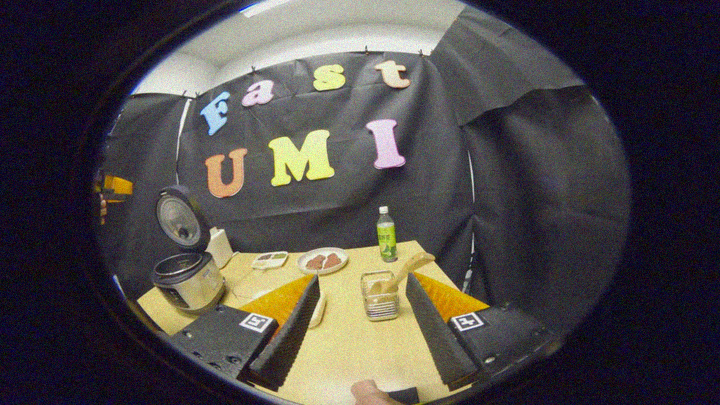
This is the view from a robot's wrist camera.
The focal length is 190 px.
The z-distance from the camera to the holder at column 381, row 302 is 31 cm.
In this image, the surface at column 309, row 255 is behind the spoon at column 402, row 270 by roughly 40 cm.
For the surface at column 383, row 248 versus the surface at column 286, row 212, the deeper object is the surface at column 286, row 212.
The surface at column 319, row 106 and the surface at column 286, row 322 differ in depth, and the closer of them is the surface at column 286, row 322.
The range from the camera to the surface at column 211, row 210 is 80 cm.
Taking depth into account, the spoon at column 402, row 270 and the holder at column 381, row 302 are 9 cm apart.
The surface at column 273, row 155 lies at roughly 86 cm from the camera.
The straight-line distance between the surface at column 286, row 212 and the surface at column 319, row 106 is 69 cm.
